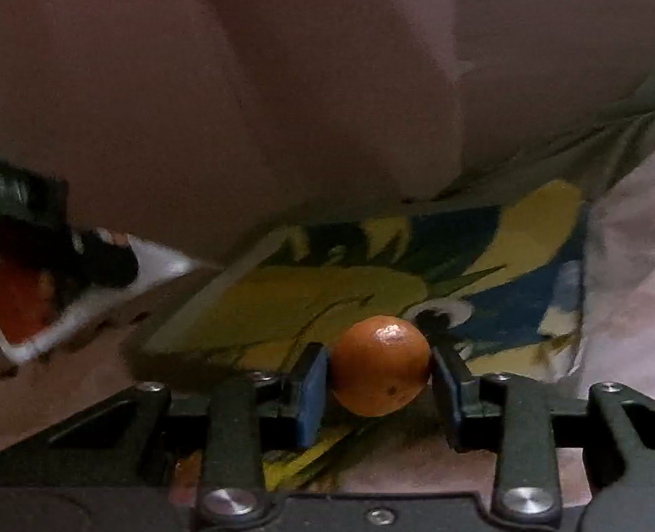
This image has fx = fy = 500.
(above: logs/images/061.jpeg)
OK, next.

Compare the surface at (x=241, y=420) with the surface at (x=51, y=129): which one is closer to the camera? The surface at (x=241, y=420)
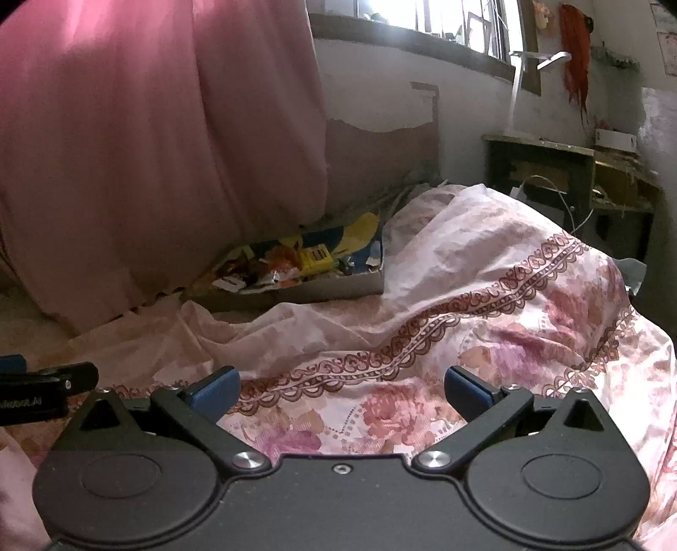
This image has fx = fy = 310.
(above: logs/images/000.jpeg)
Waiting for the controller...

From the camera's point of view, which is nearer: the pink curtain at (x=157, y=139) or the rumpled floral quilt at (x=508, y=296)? The rumpled floral quilt
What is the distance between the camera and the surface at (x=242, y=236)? About 0.706 m
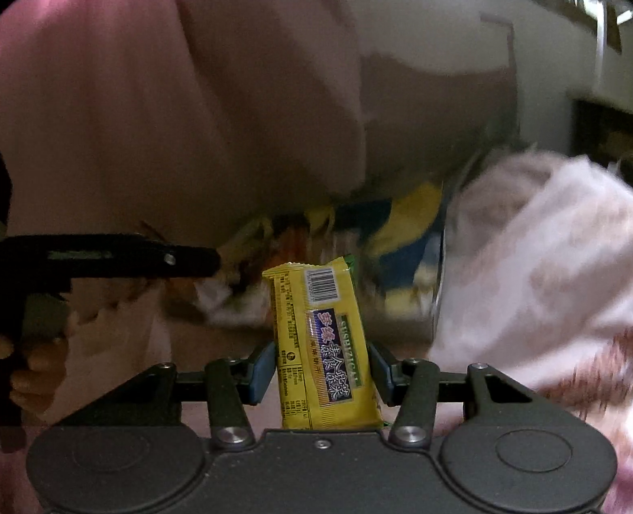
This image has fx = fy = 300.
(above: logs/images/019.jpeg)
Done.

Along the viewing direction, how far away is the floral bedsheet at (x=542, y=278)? About 0.203 m
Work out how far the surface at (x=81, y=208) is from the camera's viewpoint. About 0.425 m
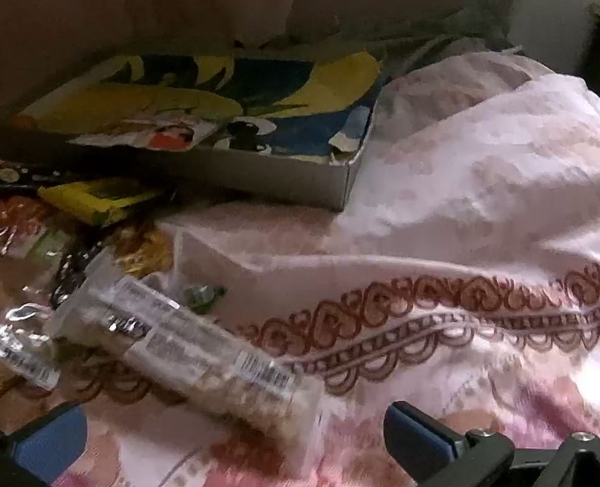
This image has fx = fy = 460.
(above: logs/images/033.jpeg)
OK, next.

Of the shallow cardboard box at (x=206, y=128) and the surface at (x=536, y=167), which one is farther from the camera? The shallow cardboard box at (x=206, y=128)
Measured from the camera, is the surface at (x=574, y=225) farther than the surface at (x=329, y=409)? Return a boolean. True
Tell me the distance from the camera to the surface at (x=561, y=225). About 0.310 m
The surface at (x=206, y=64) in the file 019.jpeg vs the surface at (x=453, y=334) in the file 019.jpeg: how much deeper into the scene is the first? About 0.130 m
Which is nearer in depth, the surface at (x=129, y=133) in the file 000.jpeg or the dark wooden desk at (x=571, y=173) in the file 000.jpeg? The surface at (x=129, y=133) in the file 000.jpeg
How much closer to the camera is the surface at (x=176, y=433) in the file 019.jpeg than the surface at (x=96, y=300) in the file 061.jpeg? 0.107 m
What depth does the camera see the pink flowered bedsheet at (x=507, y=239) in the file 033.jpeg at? About 0.308 m
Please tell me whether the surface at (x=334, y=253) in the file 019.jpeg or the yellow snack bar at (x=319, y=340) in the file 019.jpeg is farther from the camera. The surface at (x=334, y=253) in the file 019.jpeg
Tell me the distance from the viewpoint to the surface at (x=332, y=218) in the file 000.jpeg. About 0.716 m
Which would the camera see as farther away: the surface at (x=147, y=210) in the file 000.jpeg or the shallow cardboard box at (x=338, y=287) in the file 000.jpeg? The surface at (x=147, y=210) in the file 000.jpeg
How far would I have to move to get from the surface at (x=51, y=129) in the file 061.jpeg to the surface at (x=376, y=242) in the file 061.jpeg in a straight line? About 0.364 m
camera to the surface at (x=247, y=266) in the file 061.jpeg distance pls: About 0.552 m
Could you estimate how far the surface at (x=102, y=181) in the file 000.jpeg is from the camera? About 0.471 m
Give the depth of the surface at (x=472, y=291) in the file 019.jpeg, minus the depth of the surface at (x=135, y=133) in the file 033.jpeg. -0.072 m
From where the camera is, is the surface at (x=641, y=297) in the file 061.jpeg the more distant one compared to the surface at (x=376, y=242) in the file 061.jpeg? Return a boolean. False
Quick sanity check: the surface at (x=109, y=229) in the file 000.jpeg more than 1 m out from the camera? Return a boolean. False
